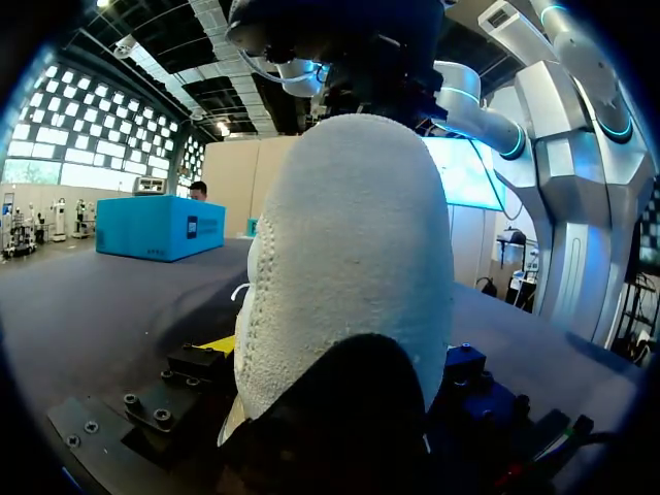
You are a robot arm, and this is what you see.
Q1. Which lies at the greater depth: the spot at x=457, y=326 or the spot at x=185, y=167? Answer in JSON.
A1. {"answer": "spot at x=185, y=167"}

Q2. Tell me which of the spot at x=505, y=257 and the spot at x=178, y=226 is more distant from the lens. Answer in JSON.
A2. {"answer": "spot at x=505, y=257"}

Q3. From the camera, how far is the spot at x=256, y=114? Give it in cm. Answer in JSON.
A3. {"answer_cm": 490}

Q4. What is the true 3D distance from the spot at x=185, y=167 to the spot at x=236, y=110? Give it in cm. Answer in JSON.
A4. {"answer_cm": 215}

Q5. Depth of the spot at x=266, y=126 from the viewer? Give it in cm. Answer in JSON.
A5. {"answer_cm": 528}

Q6. Range to the spot at x=236, y=110? Give it in cm. Answer in JSON.
A6. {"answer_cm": 480}

Q7. Based on this photo, what's the distance between the spot at x=457, y=326 and the spot at x=178, y=226? Give it in cm. Answer in JSON.
A7. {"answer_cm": 54}

